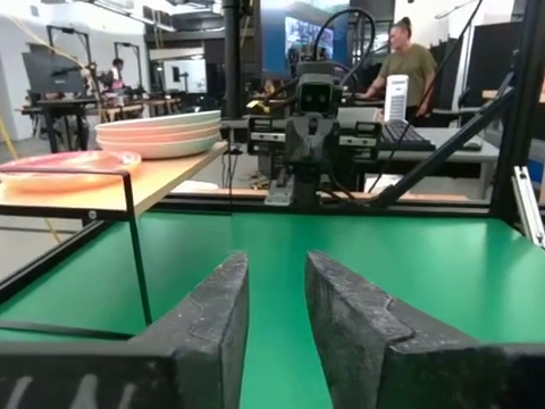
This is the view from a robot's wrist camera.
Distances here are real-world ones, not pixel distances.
> how far away is the spot at x=196, y=277 from the spot at x=227, y=232
Approximately 17 centimetres
> how far away is the spot at x=298, y=314 from the spot at x=43, y=210
Approximately 29 centimetres
> how far away is the spot at x=293, y=40 from the spot at x=221, y=256
Approximately 76 centimetres
> Order the spot at x=227, y=232 and the spot at x=196, y=277 by distance to the camera: which is closest?
The spot at x=196, y=277
> So how far away from us is the spot at x=221, y=256 in this picture?
Approximately 57 centimetres
> Pick the farther one: the spot at x=43, y=210 or the spot at x=293, y=40.
The spot at x=293, y=40
> Quick one: the spot at x=298, y=314 or the spot at x=357, y=390, which is farther out from the camera?
The spot at x=298, y=314
